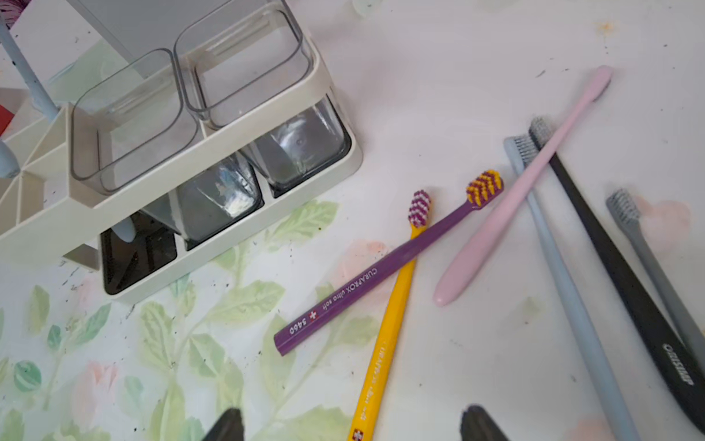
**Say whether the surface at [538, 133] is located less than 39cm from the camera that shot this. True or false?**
true

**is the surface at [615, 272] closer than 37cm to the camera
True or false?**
true

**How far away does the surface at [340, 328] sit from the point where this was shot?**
Roughly 26.1cm from the viewpoint.

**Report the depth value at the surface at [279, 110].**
That's 22.4cm.

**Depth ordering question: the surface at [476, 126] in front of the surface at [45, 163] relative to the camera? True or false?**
false

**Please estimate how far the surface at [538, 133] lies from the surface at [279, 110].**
It comes to 17.4cm.

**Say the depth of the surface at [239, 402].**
26.2cm or so.

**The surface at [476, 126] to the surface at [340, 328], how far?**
17.0cm

